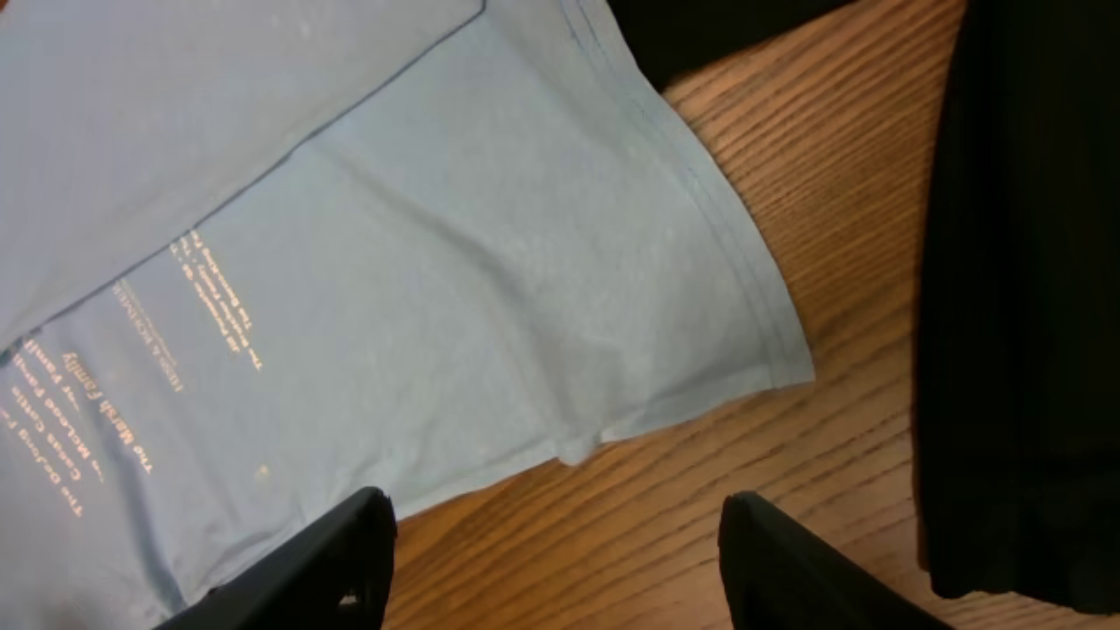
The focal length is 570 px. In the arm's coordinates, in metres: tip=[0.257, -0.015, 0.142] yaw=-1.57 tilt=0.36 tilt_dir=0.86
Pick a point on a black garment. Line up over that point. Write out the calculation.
Black garment: pixel (1017, 426)
Spot straight below the gripper: (655, 328)
Offset right in the picture ≈ 0.126 m
Offset up in the picture ≈ -0.024 m
Picture right, in the arm's axes = (cos(yaw), sin(yaw)) = (cos(-1.57), sin(-1.57)) = (0.001, -1.000)
Picture up, in the arm's axes = (-sin(yaw), cos(yaw)) = (1.000, 0.001)
Move = offset right × picture right + offset up × picture up = 0.126 × (0.001, -1.000) + (-0.024) × (1.000, 0.001) = (-0.024, -0.126) m
New position = tip + move = (0.257, -0.015) + (-0.024, -0.126) = (0.233, -0.141) m
Length of the move = √((-0.024)² + (-0.126)²) = 0.128 m
Lined up before moving (within 0.02 m)? 0.128 ≥ 0.02, so no
